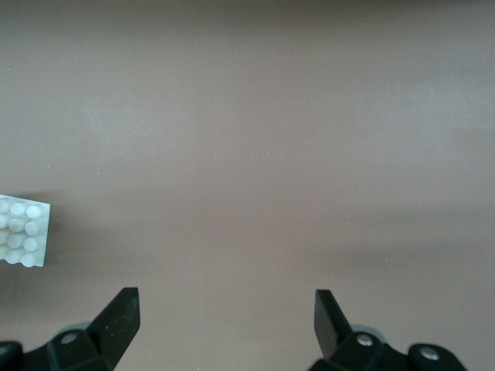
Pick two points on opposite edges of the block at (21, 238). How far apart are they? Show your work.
Physical span ≈ 12.2 cm
Edges: (19, 262), (25, 199)
Span in pixels = sqrt((25 - 19)^2 + (262 - 199)^2) = 63 px
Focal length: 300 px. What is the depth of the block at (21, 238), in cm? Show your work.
Distance from the camera = focal length * physical span / span in pixels = 300 * 12.2 / 63 = 58.1 cm
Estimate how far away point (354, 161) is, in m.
0.542
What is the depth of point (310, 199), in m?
0.552
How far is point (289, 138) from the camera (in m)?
0.543
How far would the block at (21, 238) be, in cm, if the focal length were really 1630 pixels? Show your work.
Distance from the camera = focal length * physical span / span in pixels = 1630 * 12.2 / 63 = 315.7 cm
